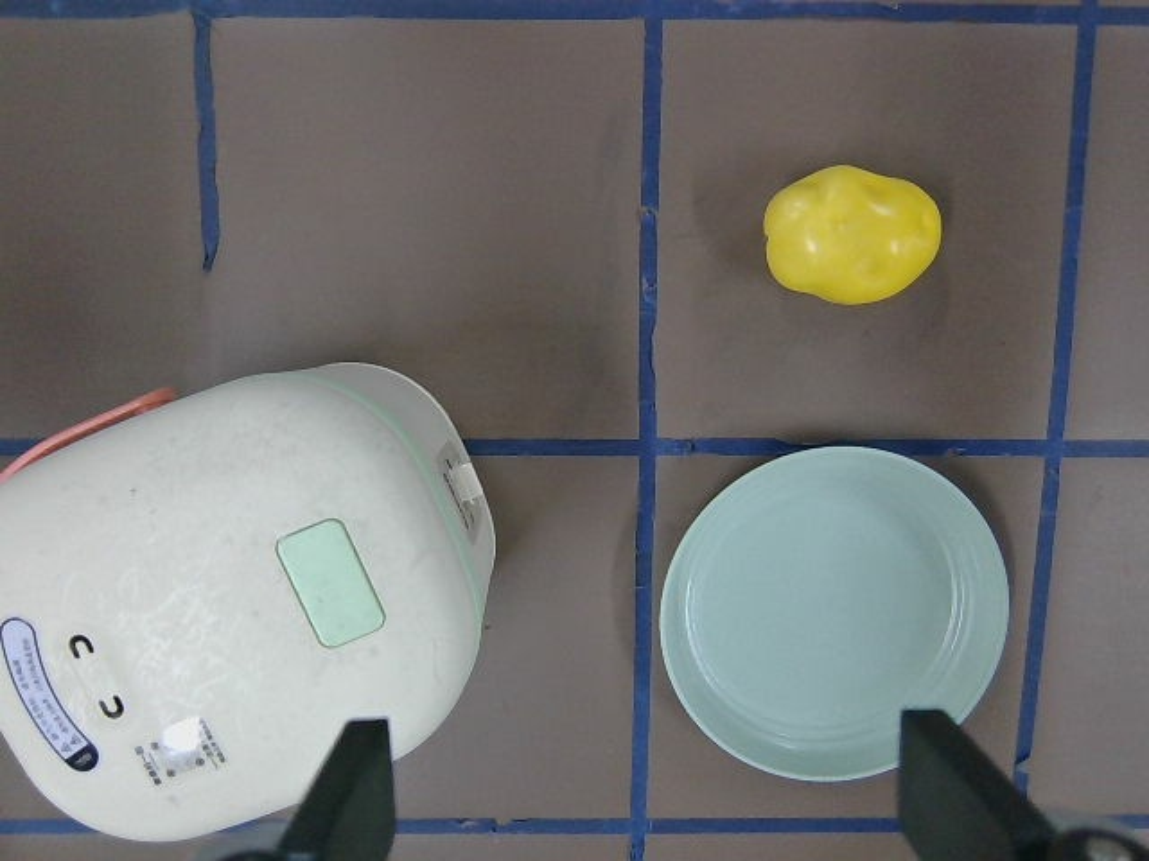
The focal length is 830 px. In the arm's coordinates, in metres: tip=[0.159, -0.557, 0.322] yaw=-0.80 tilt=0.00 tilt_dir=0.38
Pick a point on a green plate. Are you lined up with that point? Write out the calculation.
Green plate: pixel (835, 596)
Spot straight below the gripper: (600, 478)
Offset right in the image ≈ 0.140 m
Offset up in the image ≈ -0.074 m
Image right, in the arm's axes = (cos(yaw), sin(yaw)) = (cos(-0.80), sin(-0.80)) = (0.697, -0.717)
Image up, in the arm's axes = (-sin(yaw), cos(yaw)) = (0.717, 0.697)
Move = offset right · image right + offset up · image up = 0.140 · (0.697, -0.717) + (-0.074) · (0.717, 0.697) = (0.045, -0.152) m
New position = tip + move = (0.159, -0.557) + (0.045, -0.152) = (0.204, -0.709) m
Length of the move = √(0.045² + (-0.152)²) = 0.159 m
Lined up (within 0.02 m)? 0.159 ≥ 0.02, so no
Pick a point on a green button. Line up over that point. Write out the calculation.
Green button: pixel (325, 569)
Spot straight below the gripper: (600, 478)
Offset right in the image ≈ -0.105 m
Offset up in the image ≈ -0.003 m
Image right, in the arm's axes = (cos(yaw), sin(yaw)) = (cos(-0.80), sin(-0.80)) = (0.697, -0.717)
Image up, in the arm's axes = (-sin(yaw), cos(yaw)) = (0.717, 0.697)
Move = offset right · image right + offset up · image up = -0.105 · (0.697, -0.717) + (-0.003) · (0.717, 0.697) = (-0.075, 0.073) m
New position = tip + move = (0.159, -0.557) + (-0.075, 0.073) = (0.084, -0.484) m
Length of the move = √((-0.075)² + 0.073²) = 0.105 m
Lined up already (within 0.02 m)? 0.105 ≥ 0.02, so no
